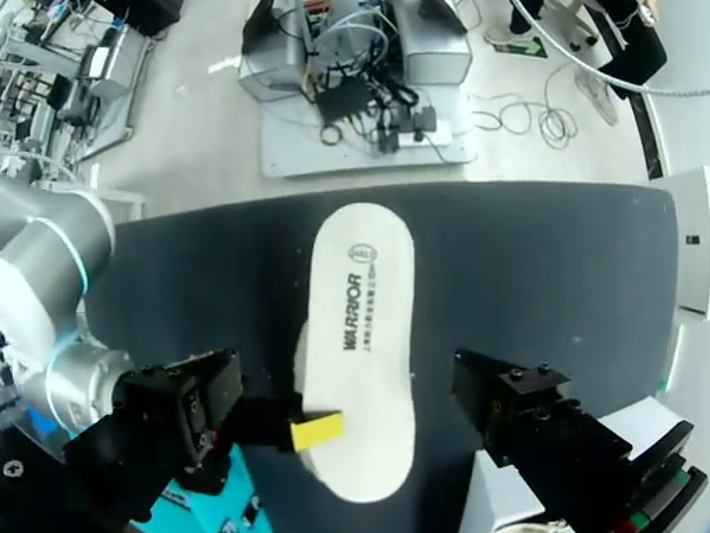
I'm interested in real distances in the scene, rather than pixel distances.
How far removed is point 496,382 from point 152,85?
1977mm

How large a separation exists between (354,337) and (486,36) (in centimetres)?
142.5

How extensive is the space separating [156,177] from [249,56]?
2.730 feet

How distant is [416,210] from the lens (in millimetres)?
334

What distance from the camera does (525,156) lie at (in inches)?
37.65

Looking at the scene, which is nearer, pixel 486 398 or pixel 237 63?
pixel 486 398

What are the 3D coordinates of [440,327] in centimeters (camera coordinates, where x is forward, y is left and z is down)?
(34.1, -10.3, 7.4)

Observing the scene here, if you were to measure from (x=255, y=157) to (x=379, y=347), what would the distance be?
3.718 feet

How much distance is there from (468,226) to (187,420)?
1.086 ft

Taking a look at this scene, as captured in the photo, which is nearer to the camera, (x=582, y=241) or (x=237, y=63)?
(x=582, y=241)

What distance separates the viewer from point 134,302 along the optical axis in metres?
0.416

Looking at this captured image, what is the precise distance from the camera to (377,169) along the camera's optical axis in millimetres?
1042

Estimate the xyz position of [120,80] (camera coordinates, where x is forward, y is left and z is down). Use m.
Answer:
(1.015, 1.339, -1.056)

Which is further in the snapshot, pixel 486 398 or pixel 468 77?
pixel 468 77

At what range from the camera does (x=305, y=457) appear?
0.673 feet

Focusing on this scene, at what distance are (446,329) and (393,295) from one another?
184 mm

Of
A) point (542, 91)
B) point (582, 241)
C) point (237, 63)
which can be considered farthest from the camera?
point (237, 63)

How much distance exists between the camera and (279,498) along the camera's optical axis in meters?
0.406

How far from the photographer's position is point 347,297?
188 millimetres

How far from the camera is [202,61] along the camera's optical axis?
112.1 centimetres

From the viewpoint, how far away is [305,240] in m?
0.357

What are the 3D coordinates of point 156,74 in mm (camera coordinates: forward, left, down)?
(1169, 1173, -1133)

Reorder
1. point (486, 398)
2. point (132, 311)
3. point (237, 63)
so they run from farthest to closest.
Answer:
point (237, 63)
point (132, 311)
point (486, 398)
